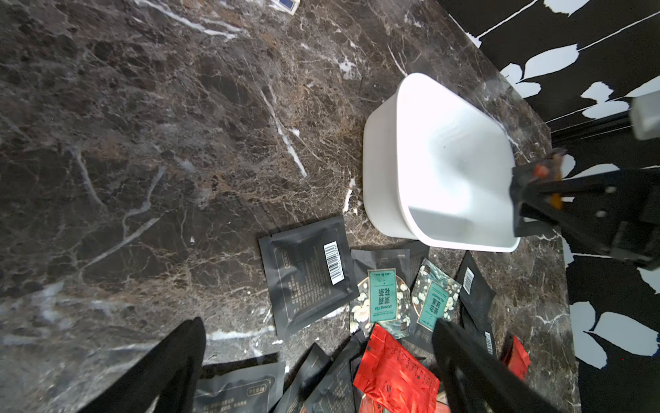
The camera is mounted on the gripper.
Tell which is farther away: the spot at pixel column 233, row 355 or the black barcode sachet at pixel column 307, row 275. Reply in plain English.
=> Between the black barcode sachet at pixel column 307, row 275 and the spot at pixel column 233, row 355, the one that lies farther from the camera is the black barcode sachet at pixel column 307, row 275.
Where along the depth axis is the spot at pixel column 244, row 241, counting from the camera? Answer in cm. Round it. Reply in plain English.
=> The range from the camera to the spot at pixel column 244, row 241 is 18 cm.
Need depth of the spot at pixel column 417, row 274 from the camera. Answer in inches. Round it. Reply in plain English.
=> The spot at pixel column 417, row 274 appears at a camera distance of 11 in.
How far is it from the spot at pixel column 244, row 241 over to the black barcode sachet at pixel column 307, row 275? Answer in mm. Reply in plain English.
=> Measured point to point, the spot at pixel column 244, row 241 and the black barcode sachet at pixel column 307, row 275 are 61 mm apart.
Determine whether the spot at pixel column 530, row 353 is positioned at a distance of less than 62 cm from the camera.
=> yep
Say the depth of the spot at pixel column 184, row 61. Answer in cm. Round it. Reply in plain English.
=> From the viewpoint of this photo, the spot at pixel column 184, row 61 is 18 cm away.
